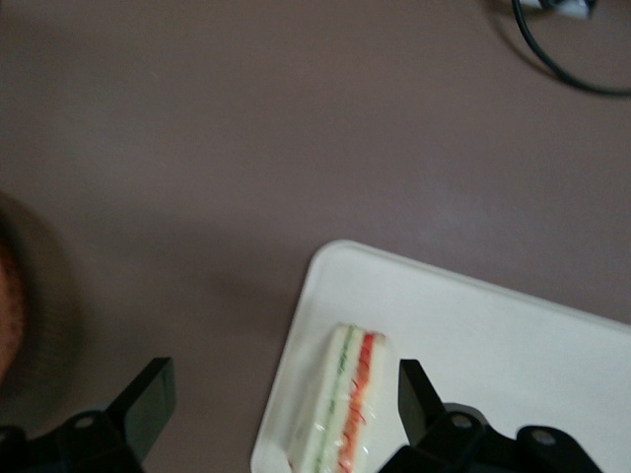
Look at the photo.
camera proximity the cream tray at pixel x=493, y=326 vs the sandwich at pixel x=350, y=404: The sandwich.
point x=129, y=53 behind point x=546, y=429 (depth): 284 mm.
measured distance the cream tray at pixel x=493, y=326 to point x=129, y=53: 452 mm.
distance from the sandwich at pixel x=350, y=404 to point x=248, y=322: 129 mm.
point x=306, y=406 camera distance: 364 mm.
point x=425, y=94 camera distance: 371 mm.
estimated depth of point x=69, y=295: 390 mm.
